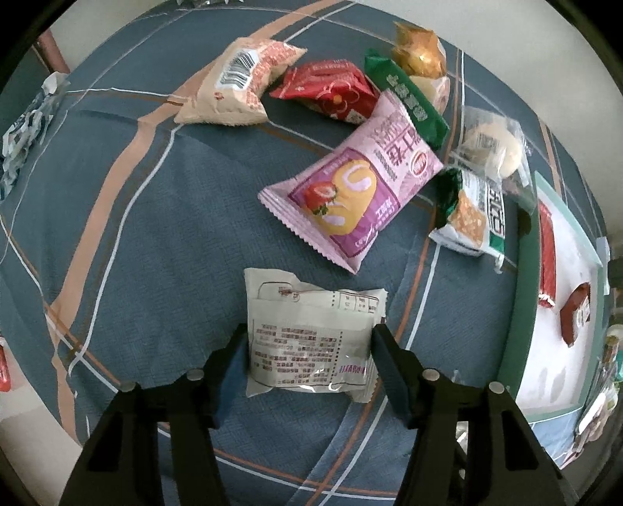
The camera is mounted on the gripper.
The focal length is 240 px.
how far is the green bar located at (409, 99) from the white snack packet located at (312, 335) in real life
Round it.
~19 cm
Is it the case that the white snack packet located at (312, 335) lies farther from the camera than the green bar located at (409, 99)? Write 1 for yes and 0 for no.
0
Point (106, 306) is how far from the camera? Round it.
~12 cm
Range to point (260, 391)? Round it.
~10 cm
Find the real distance, not the image one, between the red bag located at (327, 92) and point (410, 265). Round it.
~14 cm
How much distance lies between the beige bag located at (238, 88) and the green-white cracker pack located at (473, 218), point to point? Round it.
~19 cm
what depth is the red bag located at (327, 92) at
Round it.
~14 cm
What's the range from the camera to point (485, 232)? Round it.
~14 cm
